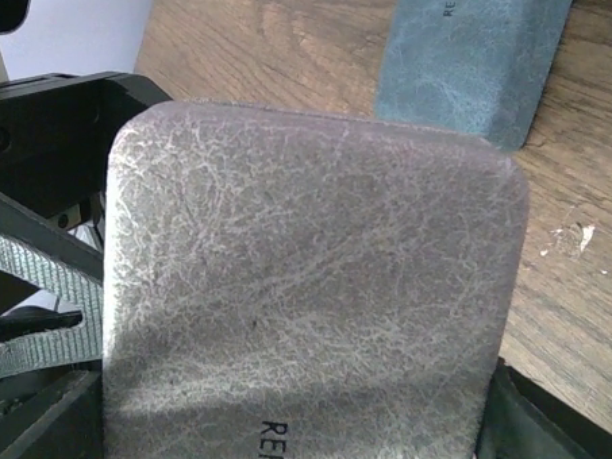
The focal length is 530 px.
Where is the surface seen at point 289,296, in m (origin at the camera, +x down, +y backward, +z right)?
(0.011, -0.084, -0.003)

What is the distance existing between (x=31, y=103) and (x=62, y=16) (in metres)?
0.49

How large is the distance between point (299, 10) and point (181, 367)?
1.033 feet

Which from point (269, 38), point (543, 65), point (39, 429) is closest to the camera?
point (39, 429)

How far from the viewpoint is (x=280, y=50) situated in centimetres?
36.5

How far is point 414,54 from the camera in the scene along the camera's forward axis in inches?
9.06

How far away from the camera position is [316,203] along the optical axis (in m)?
0.08

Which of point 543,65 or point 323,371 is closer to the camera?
point 323,371

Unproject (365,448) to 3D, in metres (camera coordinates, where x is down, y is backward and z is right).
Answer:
(0.037, -0.091, 0.010)

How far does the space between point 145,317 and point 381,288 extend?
3.8 centimetres

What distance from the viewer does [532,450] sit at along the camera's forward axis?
78 mm

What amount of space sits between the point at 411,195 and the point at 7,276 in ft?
0.42

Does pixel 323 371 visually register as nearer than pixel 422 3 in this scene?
Yes

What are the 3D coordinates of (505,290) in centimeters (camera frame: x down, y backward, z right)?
(1.0, -8.5, 3.1)

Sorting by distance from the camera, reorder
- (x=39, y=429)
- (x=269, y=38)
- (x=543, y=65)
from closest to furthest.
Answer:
(x=39, y=429) < (x=543, y=65) < (x=269, y=38)

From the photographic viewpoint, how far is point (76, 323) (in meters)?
0.12

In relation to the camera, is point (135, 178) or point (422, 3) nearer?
point (135, 178)

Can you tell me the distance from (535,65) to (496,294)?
157 millimetres

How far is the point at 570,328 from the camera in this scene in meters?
0.21

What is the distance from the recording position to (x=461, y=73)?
0.692ft

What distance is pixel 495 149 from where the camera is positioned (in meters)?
0.08

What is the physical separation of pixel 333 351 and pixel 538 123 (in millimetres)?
176

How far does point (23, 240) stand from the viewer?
0.11 meters
